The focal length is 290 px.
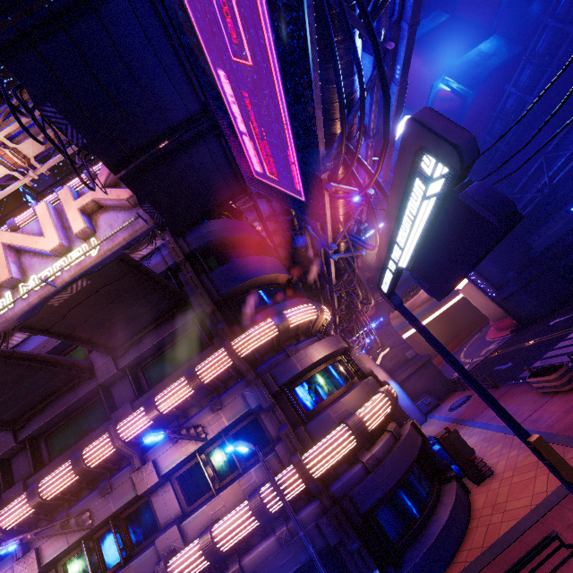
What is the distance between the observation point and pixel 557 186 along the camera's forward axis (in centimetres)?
2739

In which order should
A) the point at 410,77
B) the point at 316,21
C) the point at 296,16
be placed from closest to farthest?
the point at 296,16 < the point at 316,21 < the point at 410,77

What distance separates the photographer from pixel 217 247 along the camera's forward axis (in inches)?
579

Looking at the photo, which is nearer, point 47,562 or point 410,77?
point 47,562

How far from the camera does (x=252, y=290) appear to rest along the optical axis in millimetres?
13586

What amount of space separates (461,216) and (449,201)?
230 mm

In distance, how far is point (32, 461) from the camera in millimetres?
11781

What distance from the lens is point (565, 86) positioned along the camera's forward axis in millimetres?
27953

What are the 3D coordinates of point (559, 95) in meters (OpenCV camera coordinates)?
(26.38, -18.49, 27.72)

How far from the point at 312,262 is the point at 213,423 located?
36.8 ft

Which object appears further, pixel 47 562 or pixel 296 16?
pixel 47 562

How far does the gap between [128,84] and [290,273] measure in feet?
33.5

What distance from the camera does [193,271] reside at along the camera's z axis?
43.9ft

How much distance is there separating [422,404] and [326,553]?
68.5ft

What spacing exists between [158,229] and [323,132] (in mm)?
9968

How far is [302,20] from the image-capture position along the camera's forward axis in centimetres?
532

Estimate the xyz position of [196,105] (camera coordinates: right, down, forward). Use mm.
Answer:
(-3128, -6303, 9961)

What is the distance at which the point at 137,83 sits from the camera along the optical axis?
868 centimetres

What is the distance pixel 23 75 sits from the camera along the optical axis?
7.17 meters

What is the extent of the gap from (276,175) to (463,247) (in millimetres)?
8170

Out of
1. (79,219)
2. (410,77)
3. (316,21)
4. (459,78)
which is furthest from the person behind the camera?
(410,77)

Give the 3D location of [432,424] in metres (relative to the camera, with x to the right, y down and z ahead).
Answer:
(11.50, 10.86, 22.50)
